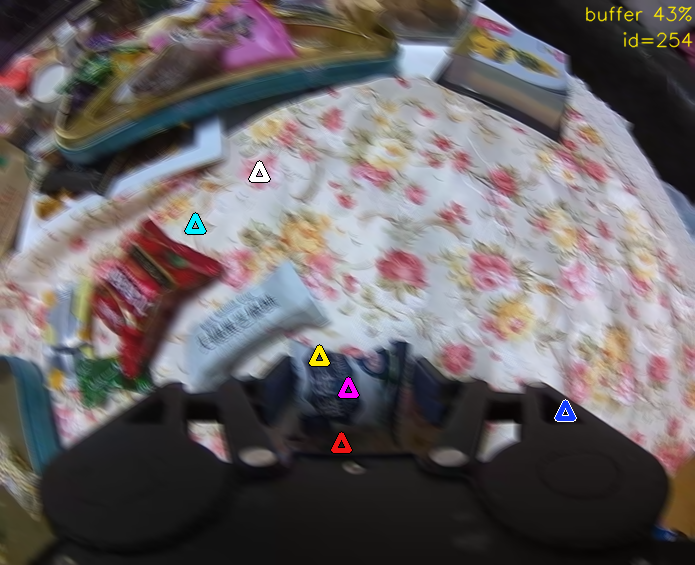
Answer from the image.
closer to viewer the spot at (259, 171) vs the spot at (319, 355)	the spot at (319, 355)
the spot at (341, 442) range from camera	128 millimeters
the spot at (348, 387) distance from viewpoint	125 millimeters
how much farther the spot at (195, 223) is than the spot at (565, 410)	114 millimeters
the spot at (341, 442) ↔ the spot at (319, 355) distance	39 millimeters
